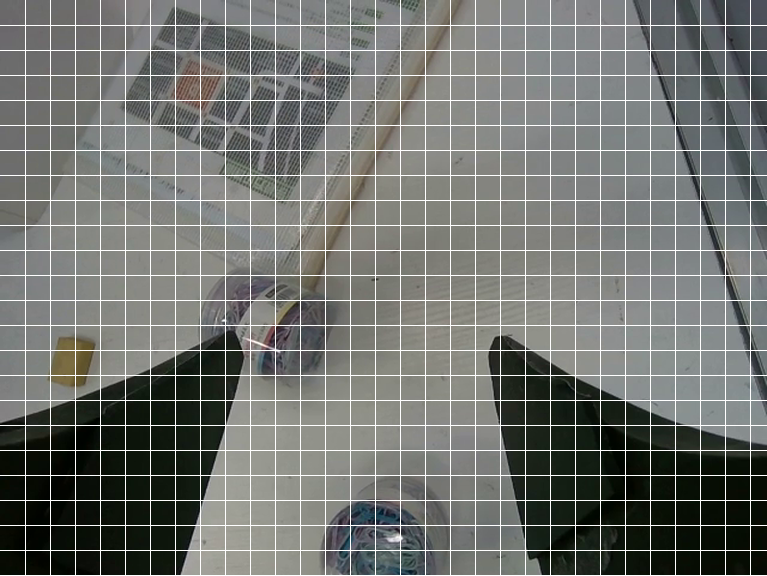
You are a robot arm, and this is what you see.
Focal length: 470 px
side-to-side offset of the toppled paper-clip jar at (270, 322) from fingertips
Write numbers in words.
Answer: Left two inches.
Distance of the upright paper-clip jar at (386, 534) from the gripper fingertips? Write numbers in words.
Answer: Five inches.
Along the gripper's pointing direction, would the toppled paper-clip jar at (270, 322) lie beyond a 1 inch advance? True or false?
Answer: True.
